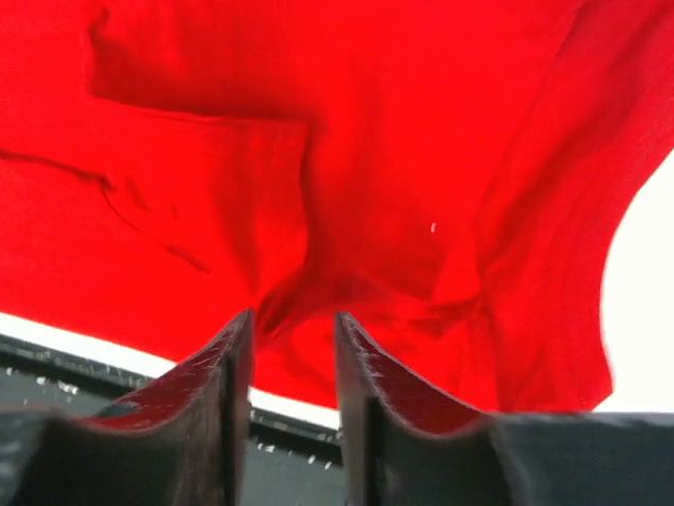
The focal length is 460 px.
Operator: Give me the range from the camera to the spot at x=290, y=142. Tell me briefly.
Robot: The camera sees the spot at x=290, y=142 at a depth of 207 millimetres.
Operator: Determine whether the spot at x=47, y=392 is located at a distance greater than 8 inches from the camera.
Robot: yes
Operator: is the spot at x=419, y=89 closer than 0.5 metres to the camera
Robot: yes
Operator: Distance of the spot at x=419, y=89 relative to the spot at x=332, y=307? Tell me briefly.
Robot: The distance of the spot at x=332, y=307 from the spot at x=419, y=89 is about 110 millimetres.
